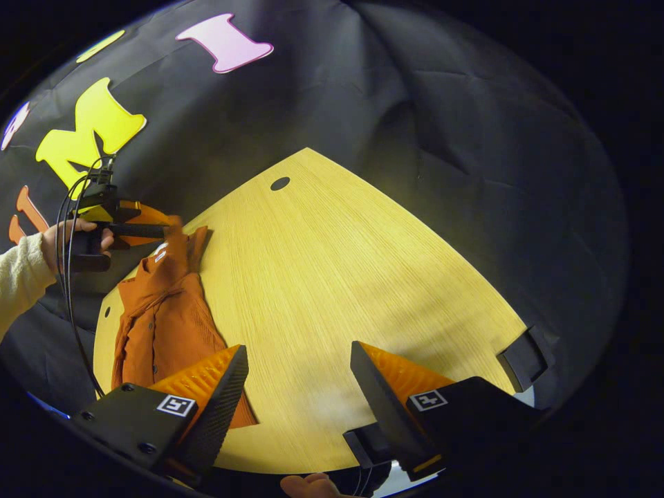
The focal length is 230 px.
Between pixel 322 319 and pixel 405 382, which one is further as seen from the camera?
pixel 322 319

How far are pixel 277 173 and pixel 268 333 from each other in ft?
1.61

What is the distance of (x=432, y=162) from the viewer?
2.146 feet

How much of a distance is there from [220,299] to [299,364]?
0.21 m

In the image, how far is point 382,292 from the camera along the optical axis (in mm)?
260

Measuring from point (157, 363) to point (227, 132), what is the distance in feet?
2.11

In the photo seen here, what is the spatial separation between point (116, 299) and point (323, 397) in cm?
87.6

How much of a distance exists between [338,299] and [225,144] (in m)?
0.54

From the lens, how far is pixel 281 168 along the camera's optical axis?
1.951 ft

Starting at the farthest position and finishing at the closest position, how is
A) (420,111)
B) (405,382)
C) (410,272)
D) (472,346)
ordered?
(420,111), (410,272), (472,346), (405,382)

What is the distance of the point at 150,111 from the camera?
29.3 centimetres

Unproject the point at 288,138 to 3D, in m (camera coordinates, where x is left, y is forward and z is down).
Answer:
(0.114, 0.571, -0.368)

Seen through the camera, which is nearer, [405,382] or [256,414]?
[405,382]

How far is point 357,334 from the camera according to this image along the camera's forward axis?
9.35 inches

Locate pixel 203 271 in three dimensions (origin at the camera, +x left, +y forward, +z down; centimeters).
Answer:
(28.1, 43.0, 5.6)

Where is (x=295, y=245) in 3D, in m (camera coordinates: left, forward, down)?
(0.061, 0.374, -0.007)

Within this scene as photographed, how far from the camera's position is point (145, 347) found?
30.7 centimetres

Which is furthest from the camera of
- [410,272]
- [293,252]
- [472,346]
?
[293,252]

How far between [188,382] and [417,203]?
949 millimetres

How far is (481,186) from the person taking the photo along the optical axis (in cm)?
53.0

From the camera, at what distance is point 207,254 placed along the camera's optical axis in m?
0.47

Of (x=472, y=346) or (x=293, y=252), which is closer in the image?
(x=472, y=346)

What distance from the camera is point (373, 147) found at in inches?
25.33
